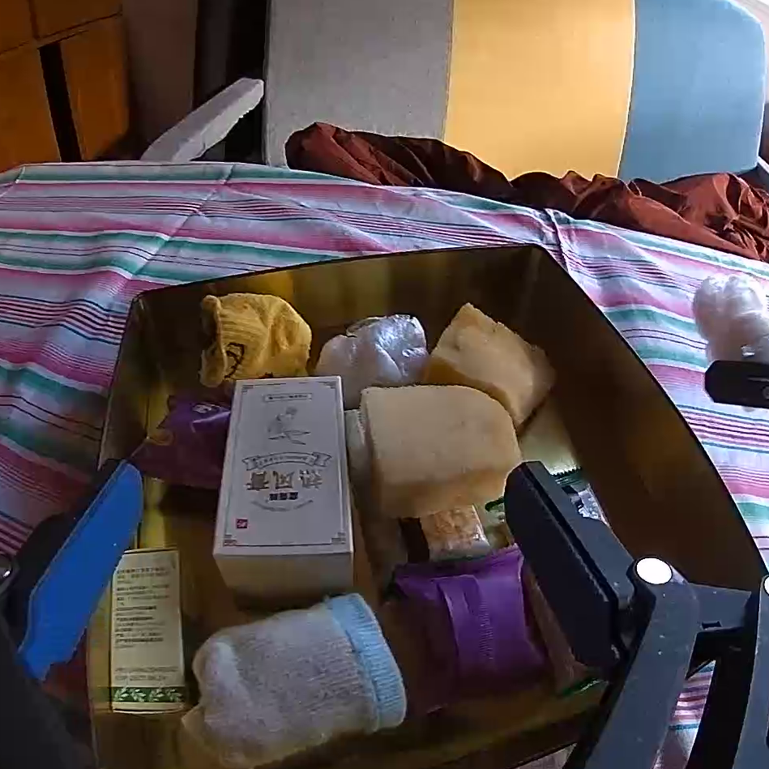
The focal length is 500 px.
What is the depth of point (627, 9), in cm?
70.8
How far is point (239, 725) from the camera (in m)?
0.122
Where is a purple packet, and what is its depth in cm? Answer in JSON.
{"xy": [183, 450], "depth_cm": 23.0}
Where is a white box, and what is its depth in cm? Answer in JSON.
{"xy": [282, 538], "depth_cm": 17.0}
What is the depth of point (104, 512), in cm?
9.1
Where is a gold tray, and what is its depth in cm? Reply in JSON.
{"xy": [660, 491], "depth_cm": 21.6}
